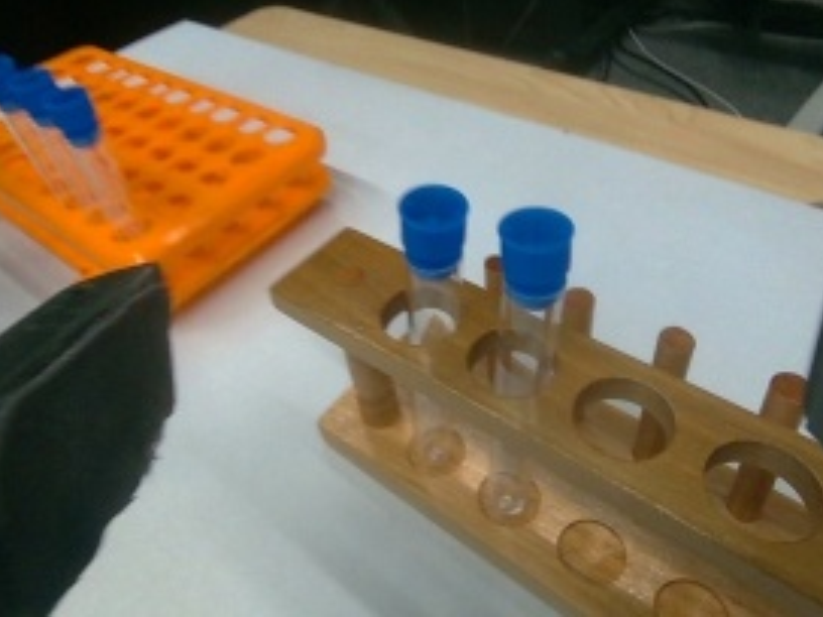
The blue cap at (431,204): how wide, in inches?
0.5 inches
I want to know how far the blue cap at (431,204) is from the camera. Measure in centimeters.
15.5 centimeters
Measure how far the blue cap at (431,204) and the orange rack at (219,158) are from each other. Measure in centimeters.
20.4 centimeters
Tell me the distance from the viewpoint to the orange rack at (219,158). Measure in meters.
0.327 meters
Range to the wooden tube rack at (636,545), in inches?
7.7 inches
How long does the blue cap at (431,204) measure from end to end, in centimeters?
2.1 centimeters
